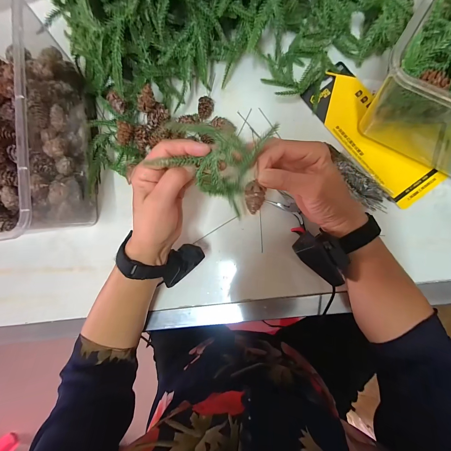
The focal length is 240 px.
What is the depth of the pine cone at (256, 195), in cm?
25.4
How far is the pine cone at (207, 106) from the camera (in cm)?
36.8
